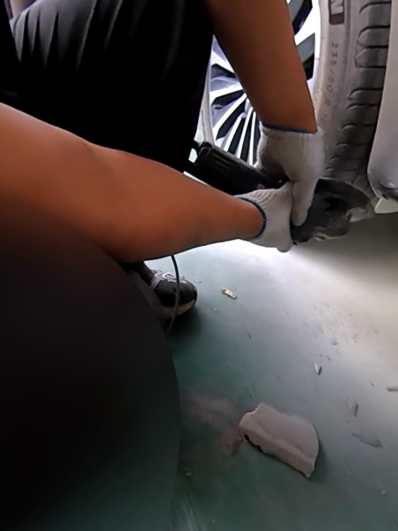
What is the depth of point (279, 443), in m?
0.460
